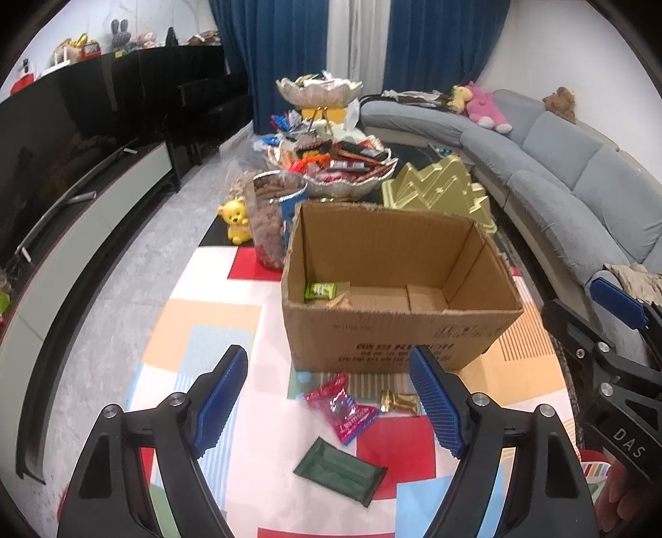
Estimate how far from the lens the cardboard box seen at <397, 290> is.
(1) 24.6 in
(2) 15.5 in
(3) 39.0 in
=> (2)
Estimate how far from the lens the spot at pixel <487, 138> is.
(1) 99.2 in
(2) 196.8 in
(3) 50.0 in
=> (3)
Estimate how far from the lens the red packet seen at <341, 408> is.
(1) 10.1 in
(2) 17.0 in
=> (1)
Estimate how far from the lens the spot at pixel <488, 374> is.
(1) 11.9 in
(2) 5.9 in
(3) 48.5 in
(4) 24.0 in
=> (1)
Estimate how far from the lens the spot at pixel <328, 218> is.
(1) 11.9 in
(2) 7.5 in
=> (1)
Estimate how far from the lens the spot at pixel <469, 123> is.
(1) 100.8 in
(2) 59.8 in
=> (2)
